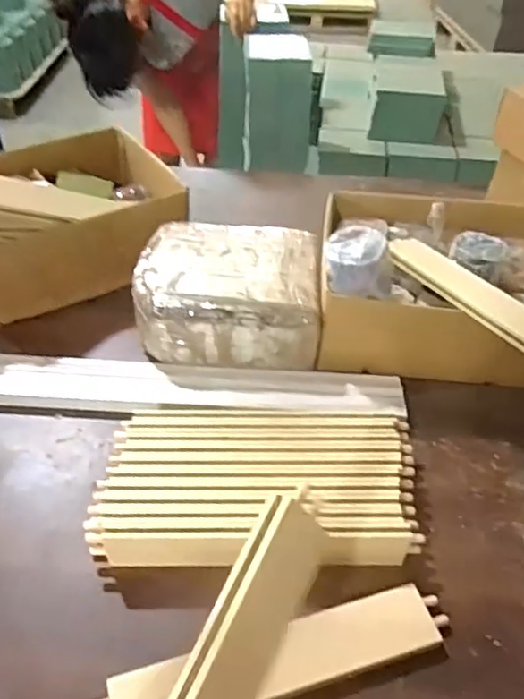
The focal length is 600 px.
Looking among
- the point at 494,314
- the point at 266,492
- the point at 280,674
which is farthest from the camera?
the point at 494,314

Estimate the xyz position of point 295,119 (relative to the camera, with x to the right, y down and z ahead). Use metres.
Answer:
(0.075, -0.510, 1.355)

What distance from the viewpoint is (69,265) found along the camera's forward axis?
815 mm

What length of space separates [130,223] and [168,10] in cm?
95.6

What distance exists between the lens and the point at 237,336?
2.365 ft

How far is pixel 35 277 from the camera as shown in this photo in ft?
2.616

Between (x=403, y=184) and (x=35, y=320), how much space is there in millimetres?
689

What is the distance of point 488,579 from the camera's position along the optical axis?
0.574m

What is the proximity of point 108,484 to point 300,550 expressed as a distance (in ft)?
0.947

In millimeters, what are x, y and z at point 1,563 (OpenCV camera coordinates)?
(-257, 211, 581)

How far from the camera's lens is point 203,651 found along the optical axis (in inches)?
12.00

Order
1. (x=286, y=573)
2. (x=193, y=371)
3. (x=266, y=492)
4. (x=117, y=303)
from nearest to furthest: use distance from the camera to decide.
(x=286, y=573)
(x=266, y=492)
(x=193, y=371)
(x=117, y=303)

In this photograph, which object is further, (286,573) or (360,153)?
(360,153)

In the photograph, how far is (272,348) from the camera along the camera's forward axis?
0.731 meters

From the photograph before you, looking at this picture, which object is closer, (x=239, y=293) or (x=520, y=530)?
(x=520, y=530)

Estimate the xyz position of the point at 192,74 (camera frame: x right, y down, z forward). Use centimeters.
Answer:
(-20.2, -79.8, 177.8)

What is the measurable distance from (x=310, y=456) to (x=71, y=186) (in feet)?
1.935

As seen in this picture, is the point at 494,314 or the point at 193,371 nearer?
the point at 494,314

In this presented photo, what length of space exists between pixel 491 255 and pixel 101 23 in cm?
112.4

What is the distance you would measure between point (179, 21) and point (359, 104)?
50.7 cm

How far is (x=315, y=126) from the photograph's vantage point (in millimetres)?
1552

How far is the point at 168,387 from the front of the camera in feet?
2.409

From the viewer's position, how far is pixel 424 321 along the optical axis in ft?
2.313
